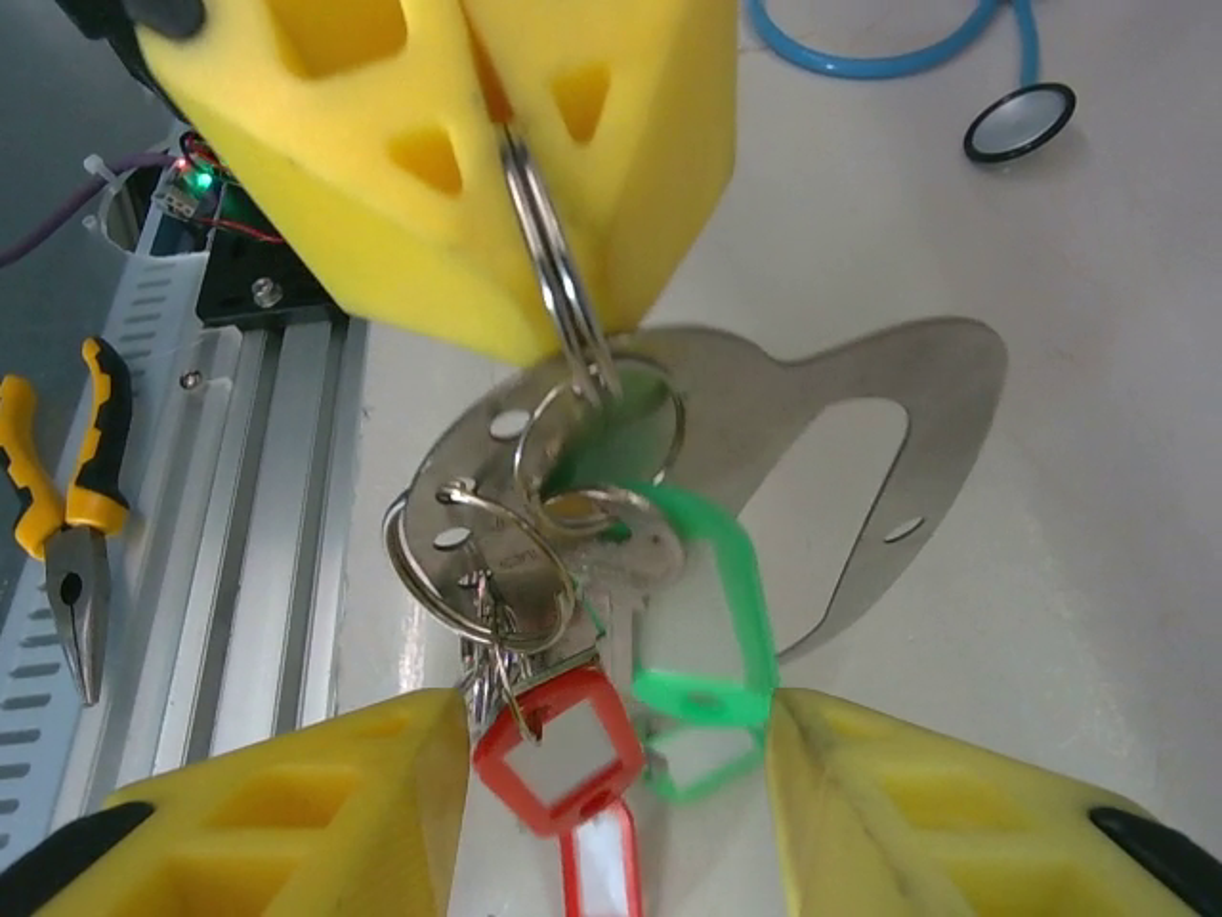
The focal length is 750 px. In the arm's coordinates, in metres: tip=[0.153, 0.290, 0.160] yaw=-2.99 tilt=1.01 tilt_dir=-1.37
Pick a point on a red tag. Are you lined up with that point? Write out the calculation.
Red tag: pixel (600, 864)
Going straight down, the gripper lands at: (651, 828)
Offset right in the picture ≈ -0.014 m
Offset up in the picture ≈ -0.010 m
Picture right, in the arm's axes = (cos(yaw), sin(yaw)) = (cos(-2.99), sin(-2.99)) = (-0.989, -0.151)
Picture up, in the arm's axes = (-sin(yaw), cos(yaw)) = (0.151, -0.989)
Move = offset right × picture right + offset up × picture up = -0.014 × (-0.989, -0.151) + (-0.010) × (0.151, -0.989) = (0.012, 0.012) m
Goal = tip + move = (0.153, 0.290) + (0.012, 0.012) = (0.165, 0.302) m
Length of the move = √(0.012² + 0.012²) = 0.017 m
Lined up (within 0.02 m)? 0.017 < 0.02, so yes
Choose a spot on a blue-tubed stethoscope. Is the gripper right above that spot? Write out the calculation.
Blue-tubed stethoscope: pixel (1024, 119)
Going straight down, the gripper lands at: (651, 828)
Offset right in the picture ≈ 0.174 m
Offset up in the picture ≈ 0.284 m
Picture right, in the arm's axes = (cos(yaw), sin(yaw)) = (cos(-2.99), sin(-2.99)) = (-0.989, -0.151)
Picture up, in the arm's axes = (-sin(yaw), cos(yaw)) = (0.151, -0.989)
Move = offset right × picture right + offset up × picture up = 0.174 × (-0.989, -0.151) + 0.284 × (0.151, -0.989) = (-0.129, -0.307) m
Goal = tip + move = (0.153, 0.290) + (-0.129, -0.307) = (0.024, -0.017) m
Length of the move = √((-0.129)² + (-0.307)²) = 0.333 m
Lined up (within 0.02 m)? 0.333 ≥ 0.02, so no
